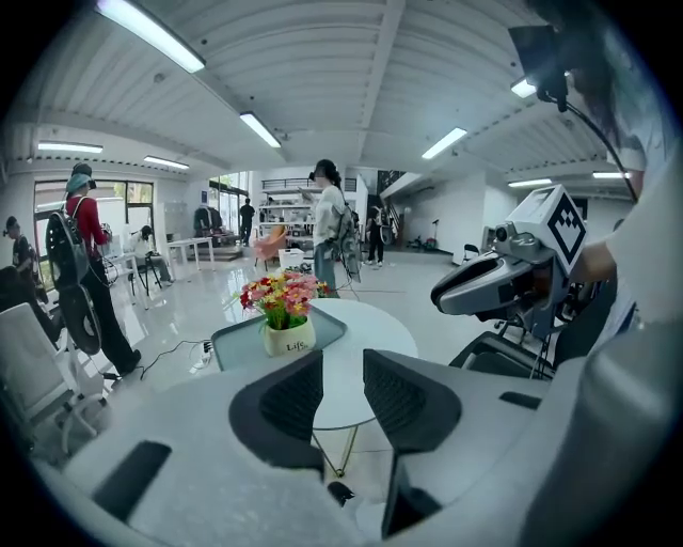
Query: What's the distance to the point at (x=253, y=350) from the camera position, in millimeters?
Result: Depth: 355 mm.
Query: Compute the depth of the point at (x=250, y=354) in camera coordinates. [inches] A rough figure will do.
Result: 14 in.
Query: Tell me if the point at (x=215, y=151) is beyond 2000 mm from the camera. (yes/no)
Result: yes
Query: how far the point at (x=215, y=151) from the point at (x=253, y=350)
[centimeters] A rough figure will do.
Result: Best guess: 482 cm.
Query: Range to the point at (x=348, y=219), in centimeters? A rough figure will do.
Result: I'd say 134 cm.
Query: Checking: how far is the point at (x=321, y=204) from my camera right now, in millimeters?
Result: About 1241 mm.
